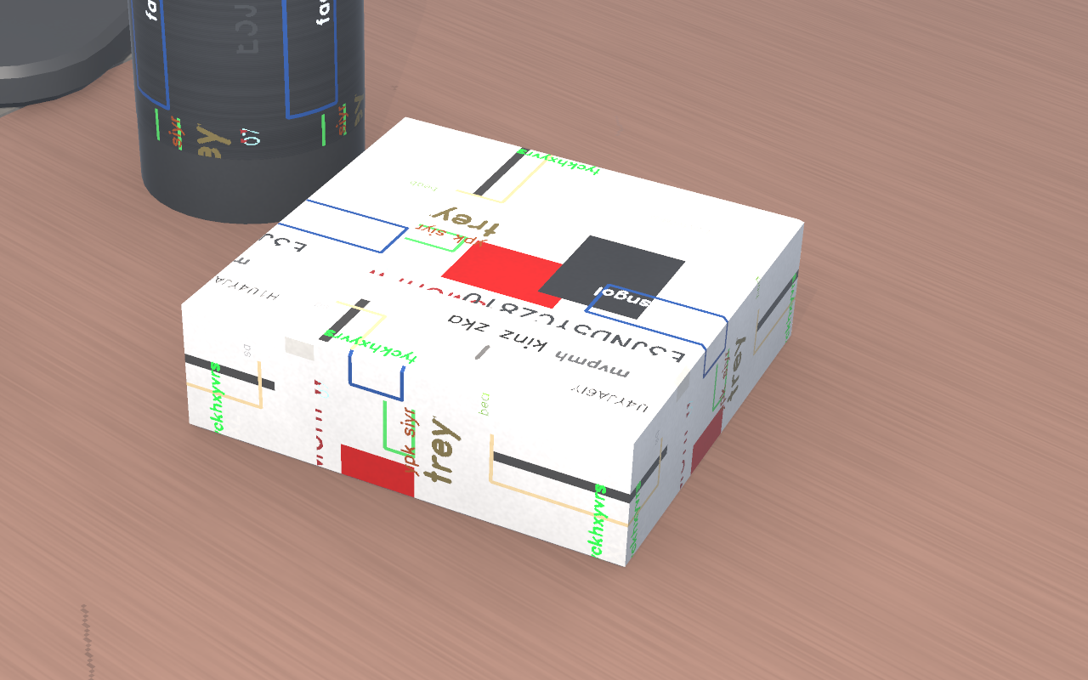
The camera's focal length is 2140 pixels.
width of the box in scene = 0.091 meters
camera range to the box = 0.358 meters
